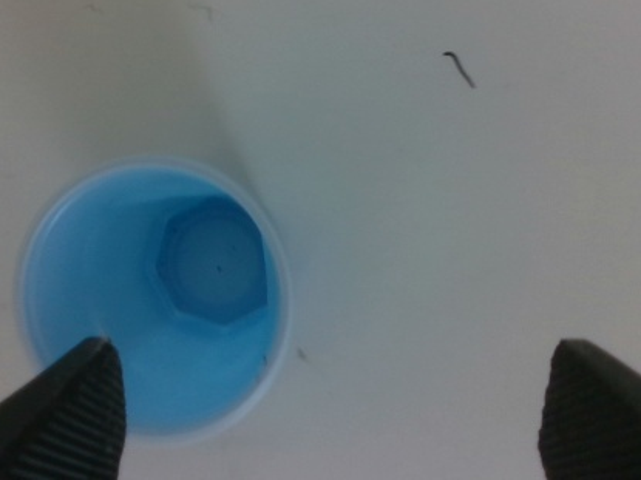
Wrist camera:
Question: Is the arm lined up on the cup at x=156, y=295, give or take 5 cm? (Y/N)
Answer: N.

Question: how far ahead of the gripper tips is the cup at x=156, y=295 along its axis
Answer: 0.119 m.

